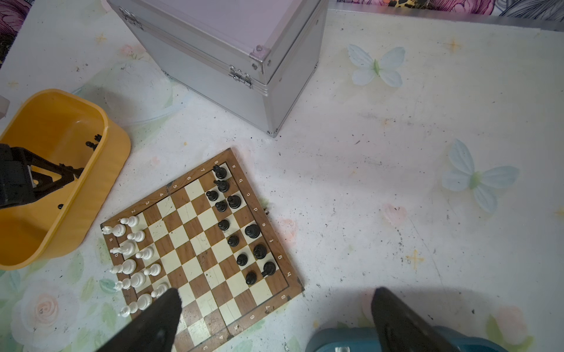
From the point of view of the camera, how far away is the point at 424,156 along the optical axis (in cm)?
32.6

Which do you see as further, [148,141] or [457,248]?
[148,141]

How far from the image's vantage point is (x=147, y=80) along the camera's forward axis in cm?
38.8

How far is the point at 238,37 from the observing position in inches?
7.84

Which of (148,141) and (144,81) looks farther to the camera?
(144,81)

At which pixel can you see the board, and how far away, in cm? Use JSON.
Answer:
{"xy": [195, 243], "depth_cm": 30.4}

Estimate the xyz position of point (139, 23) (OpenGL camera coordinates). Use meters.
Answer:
(-0.181, 0.202, -0.262)

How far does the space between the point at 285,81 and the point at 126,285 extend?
1.103 feet

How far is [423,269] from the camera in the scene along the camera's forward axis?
0.959ft

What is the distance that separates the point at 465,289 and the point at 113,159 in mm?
572

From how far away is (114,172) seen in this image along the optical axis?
335 millimetres

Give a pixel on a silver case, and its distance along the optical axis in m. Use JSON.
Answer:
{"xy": [232, 45], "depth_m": 0.198}

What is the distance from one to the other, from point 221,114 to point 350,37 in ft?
0.93

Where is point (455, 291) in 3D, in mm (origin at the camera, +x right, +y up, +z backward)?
(259, -142, -284)

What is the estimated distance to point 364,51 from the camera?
0.37 meters

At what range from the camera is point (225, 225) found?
0.984 feet

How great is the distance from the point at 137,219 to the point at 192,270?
0.12 m

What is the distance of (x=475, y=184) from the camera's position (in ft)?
1.02

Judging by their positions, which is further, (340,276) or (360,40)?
(360,40)
